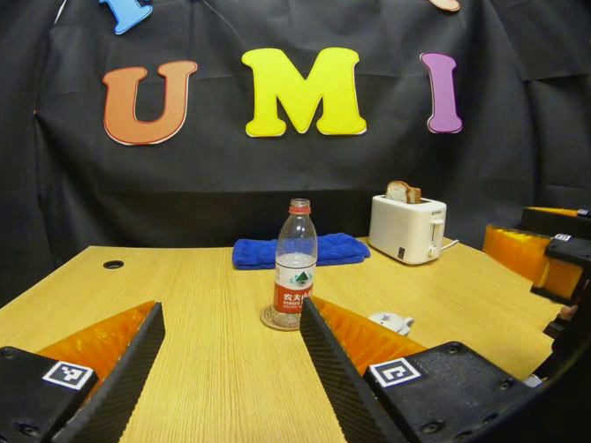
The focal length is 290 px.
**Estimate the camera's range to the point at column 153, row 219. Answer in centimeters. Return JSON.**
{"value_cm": 69.7}

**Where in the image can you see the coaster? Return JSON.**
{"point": [277, 320]}

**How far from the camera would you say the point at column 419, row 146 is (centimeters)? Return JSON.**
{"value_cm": 75.6}

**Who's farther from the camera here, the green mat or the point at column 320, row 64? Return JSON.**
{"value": null}

